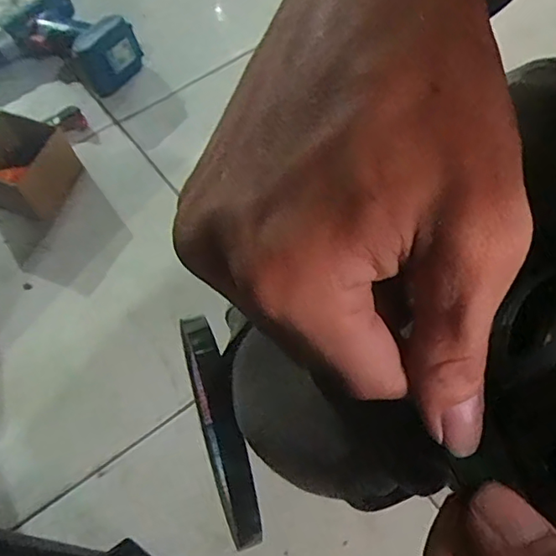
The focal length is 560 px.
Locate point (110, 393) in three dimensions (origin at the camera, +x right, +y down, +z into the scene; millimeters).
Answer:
(-168, 117, 568)

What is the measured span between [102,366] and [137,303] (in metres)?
0.078

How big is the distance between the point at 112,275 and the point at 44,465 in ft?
0.691

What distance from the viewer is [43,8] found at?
81.2cm

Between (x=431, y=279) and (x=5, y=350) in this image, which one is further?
(x=5, y=350)

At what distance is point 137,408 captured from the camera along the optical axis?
1.834 feet

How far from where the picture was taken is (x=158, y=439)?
551 millimetres

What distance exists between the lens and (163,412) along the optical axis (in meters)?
0.560

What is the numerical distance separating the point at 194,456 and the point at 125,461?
65 mm

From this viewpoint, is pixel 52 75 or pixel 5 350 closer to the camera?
pixel 5 350

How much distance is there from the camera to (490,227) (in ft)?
0.379

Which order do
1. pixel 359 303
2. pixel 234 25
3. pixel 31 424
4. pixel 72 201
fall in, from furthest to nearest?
pixel 234 25, pixel 72 201, pixel 31 424, pixel 359 303

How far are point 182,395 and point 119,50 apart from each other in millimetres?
486

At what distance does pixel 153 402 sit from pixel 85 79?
0.462 m

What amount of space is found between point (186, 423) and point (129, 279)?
180mm

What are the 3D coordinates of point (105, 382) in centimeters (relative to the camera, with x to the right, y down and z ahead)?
(-17.5, 10.7, 57.4)

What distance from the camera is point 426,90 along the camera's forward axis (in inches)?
4.61

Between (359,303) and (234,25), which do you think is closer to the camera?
(359,303)

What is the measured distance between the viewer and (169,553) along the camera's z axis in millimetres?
491

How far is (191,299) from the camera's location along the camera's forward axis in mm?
622

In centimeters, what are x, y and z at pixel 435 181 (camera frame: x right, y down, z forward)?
(3.3, -2.0, 11.6)

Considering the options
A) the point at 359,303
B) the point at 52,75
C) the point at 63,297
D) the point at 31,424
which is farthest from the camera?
the point at 52,75

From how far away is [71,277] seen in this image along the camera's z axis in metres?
0.641
